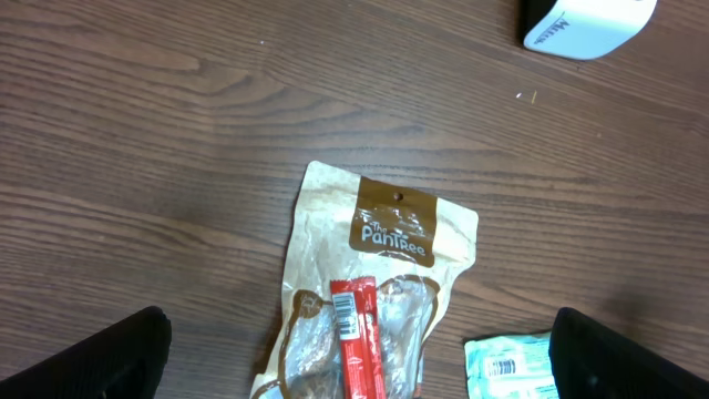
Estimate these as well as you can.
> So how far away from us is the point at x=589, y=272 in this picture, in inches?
About 13.6 inches.
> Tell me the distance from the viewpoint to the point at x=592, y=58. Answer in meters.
About 0.338 meters.
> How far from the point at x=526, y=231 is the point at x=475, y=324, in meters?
About 0.097 meters.
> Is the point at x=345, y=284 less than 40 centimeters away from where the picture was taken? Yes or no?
Yes.
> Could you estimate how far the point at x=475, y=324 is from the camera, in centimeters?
About 31.7 centimeters.
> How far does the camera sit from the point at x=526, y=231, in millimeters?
About 331 millimeters.
